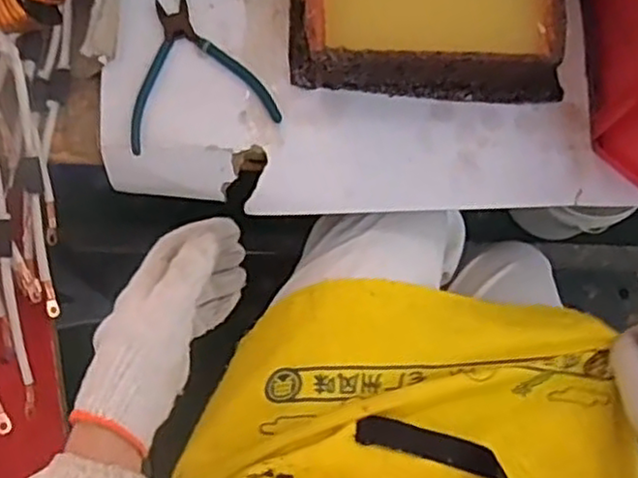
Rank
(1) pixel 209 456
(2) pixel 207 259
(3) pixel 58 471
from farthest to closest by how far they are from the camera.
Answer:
1. (1) pixel 209 456
2. (2) pixel 207 259
3. (3) pixel 58 471

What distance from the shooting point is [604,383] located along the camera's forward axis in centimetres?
58.1

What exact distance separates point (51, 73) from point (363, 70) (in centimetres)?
28.1

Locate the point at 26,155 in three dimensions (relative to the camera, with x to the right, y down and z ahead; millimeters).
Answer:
(-257, -73, 598)

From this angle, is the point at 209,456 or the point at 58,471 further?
the point at 209,456

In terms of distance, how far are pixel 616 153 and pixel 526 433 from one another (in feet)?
0.782

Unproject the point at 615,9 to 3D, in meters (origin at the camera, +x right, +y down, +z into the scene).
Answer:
(0.239, -0.186, 0.593)

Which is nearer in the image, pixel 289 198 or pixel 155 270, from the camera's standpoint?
pixel 155 270

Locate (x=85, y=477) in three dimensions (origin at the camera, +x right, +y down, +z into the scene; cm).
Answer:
(-13.0, 13.3, 37.4)

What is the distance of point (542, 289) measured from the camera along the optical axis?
700mm

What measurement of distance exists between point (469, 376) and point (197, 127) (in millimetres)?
308

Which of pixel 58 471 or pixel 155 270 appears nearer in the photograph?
pixel 58 471

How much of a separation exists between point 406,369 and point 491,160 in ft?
0.629

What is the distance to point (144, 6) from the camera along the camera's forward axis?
0.616 metres

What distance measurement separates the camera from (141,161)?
23.58 inches

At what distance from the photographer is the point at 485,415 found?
553mm

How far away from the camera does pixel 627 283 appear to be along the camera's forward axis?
142.2 cm

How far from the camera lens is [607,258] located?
1273 millimetres

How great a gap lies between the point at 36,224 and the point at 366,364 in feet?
1.027

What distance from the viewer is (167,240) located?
466mm

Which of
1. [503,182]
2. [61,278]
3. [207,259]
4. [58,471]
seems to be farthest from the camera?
[61,278]

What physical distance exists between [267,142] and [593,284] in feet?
3.278

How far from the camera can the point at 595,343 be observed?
1.986ft
